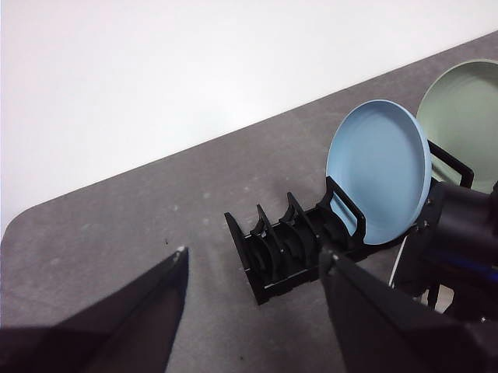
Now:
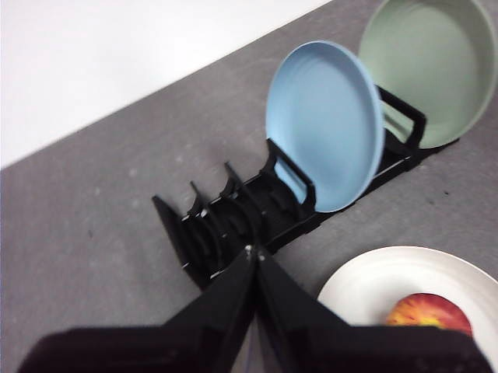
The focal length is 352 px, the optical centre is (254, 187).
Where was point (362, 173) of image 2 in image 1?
[409, 212]
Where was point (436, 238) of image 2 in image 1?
hidden
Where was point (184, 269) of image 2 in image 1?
[246, 273]
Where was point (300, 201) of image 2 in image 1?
[350, 233]
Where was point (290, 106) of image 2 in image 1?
[350, 152]
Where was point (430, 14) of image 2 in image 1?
[482, 85]
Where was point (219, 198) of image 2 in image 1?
[278, 223]
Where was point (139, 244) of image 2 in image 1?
[206, 254]
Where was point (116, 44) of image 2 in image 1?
[207, 91]
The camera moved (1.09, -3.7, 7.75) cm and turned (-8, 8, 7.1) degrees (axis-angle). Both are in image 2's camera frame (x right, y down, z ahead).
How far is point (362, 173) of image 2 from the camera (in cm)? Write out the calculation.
In image 1: (409, 212)
Lens distortion: small
Without the rotation = (409, 212) rotated by (8, -8, -7.1) degrees = (353, 147)
Parallax in y = 147 - 173 = -26 px
Pixels from centre = 147 - 187 = -40 px
Depth = (focal length * move down - pixels from centre * move ahead) / parallax = (352 * (-3.7) - (-40) * 7.75) / (-26) = (-1302.4 - (-310)) / (-26) = -992.4 / (-26) = 38.2 cm
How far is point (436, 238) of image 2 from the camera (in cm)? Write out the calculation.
In image 1: hidden, so can't triangulate
Depth: about 41.9 cm
